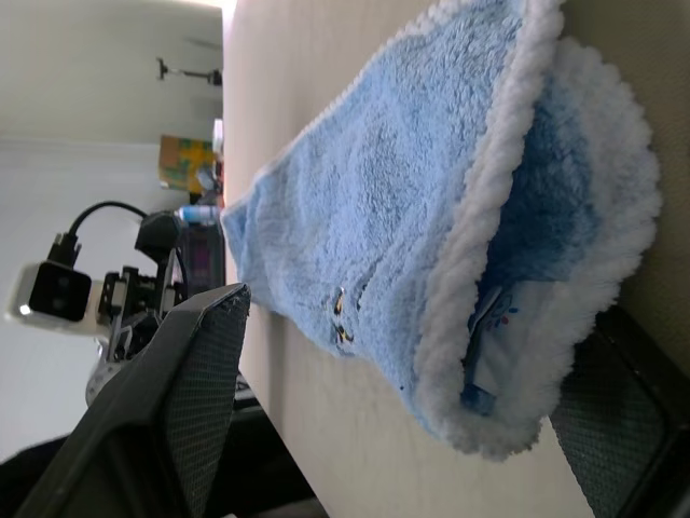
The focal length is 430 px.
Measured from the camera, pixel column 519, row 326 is 7cm away.
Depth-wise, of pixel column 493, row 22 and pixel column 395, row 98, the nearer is pixel column 493, row 22.
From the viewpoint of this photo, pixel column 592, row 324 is 7cm away.
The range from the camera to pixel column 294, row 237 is 23cm.
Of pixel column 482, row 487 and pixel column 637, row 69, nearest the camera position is pixel column 637, row 69.
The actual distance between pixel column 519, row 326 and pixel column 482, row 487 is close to 7cm.
